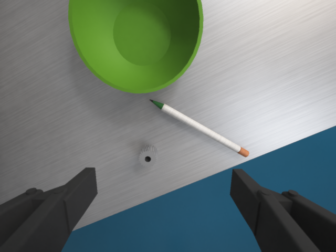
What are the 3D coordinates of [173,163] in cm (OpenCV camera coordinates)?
(0.6, 4.6, 20.2)

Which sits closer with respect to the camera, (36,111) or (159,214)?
(36,111)

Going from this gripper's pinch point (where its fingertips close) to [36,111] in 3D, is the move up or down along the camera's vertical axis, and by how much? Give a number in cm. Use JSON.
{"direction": "up", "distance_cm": 5.8}

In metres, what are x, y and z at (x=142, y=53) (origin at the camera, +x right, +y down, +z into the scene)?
(-0.026, -0.074, 0.165)

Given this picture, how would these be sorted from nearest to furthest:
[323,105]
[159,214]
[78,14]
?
1. [78,14]
2. [323,105]
3. [159,214]

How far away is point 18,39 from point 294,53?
28.3cm

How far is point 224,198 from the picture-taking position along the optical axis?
1.036m

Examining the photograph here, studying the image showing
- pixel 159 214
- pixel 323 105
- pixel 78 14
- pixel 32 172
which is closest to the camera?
pixel 78 14

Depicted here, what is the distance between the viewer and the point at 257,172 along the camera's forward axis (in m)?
0.984

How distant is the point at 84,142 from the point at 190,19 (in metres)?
0.172

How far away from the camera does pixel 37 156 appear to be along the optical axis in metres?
0.200

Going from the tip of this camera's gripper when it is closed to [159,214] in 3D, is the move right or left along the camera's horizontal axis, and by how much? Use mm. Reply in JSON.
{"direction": "left", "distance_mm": 50}

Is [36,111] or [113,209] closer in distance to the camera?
[36,111]

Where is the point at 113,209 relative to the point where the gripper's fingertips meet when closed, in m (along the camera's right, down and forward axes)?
(-0.071, 0.070, 0.096)

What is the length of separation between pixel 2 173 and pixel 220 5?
0.318 m

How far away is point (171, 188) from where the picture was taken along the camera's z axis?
21.1 centimetres

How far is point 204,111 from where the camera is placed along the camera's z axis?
18.4 cm

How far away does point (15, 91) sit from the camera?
18.0cm

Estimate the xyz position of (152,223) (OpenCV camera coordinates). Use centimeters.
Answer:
(-10.0, 65.7, 109.1)

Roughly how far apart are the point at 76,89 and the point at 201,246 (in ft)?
4.431

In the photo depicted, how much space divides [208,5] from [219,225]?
125.7 cm

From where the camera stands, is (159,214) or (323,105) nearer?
(323,105)

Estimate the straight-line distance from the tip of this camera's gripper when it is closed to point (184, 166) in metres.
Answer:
0.083

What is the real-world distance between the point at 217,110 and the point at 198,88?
0.033m

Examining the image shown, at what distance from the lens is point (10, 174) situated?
0.681 ft

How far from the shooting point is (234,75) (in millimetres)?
174

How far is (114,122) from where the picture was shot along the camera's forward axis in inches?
7.41
